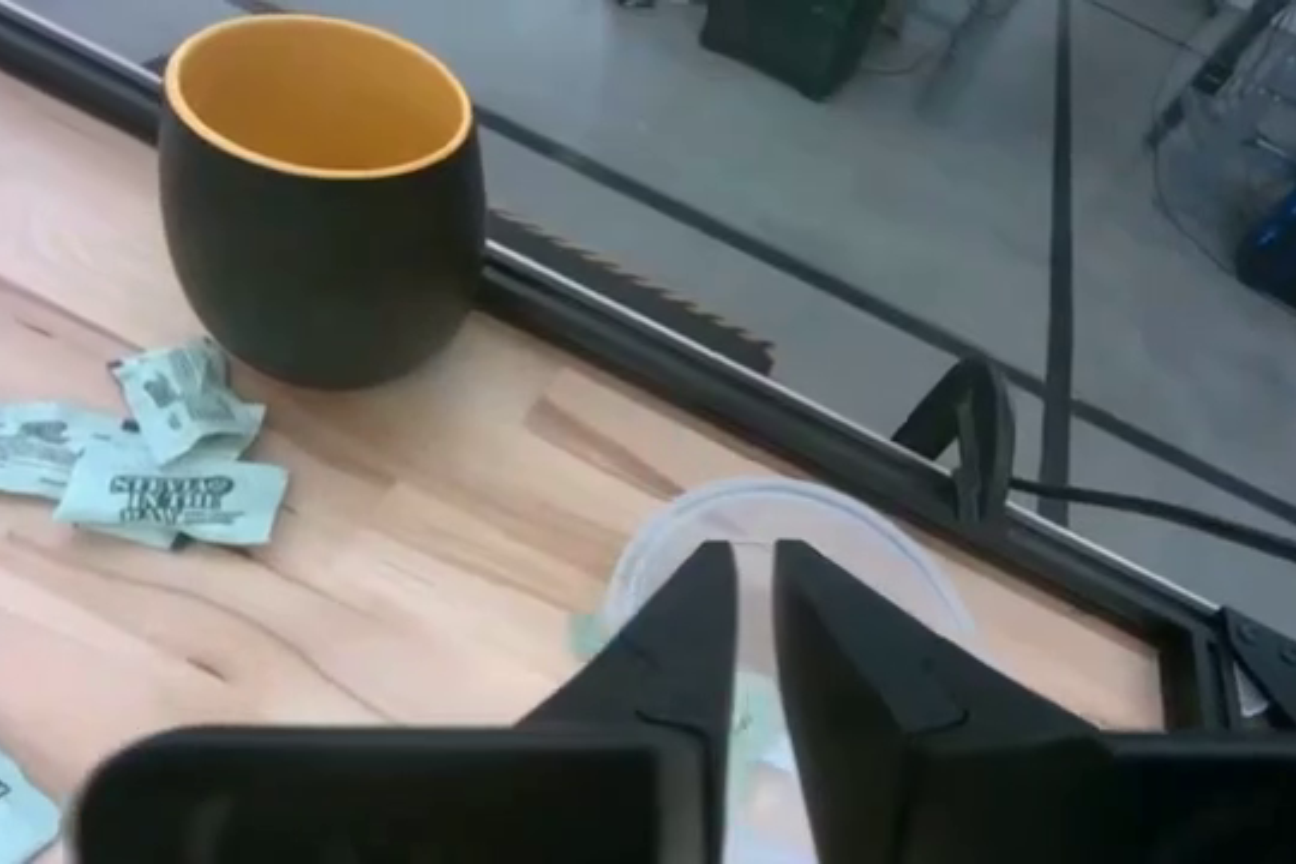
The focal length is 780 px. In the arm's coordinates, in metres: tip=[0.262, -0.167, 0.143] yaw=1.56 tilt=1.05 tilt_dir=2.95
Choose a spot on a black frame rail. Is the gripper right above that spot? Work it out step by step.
Black frame rail: at (702, 373)
Going straight down, the gripper lands at: (550, 818)
Error right in the image ≈ 0.047 m
Error up in the image ≈ 0.182 m
Image right, in the arm's axes = (cos(yaw), sin(yaw)) = (cos(1.56), sin(1.56)) = (0.011, 1.000)
Image up, in the arm's axes = (-sin(yaw), cos(yaw)) = (-1.000, 0.011)
Move = error right · image right + error up · image up = 0.047 · (0.011, 1.000) + 0.182 · (-1.000, 0.011) = (-0.181, 0.049) m
New position = tip + move = (0.262, -0.167) + (-0.181, 0.049) = (0.081, -0.118) m
Length of the move = √((-0.181)² + 0.049²) = 0.188 m
Lined up (within 0.02 m)? 0.188 ≥ 0.02, so no
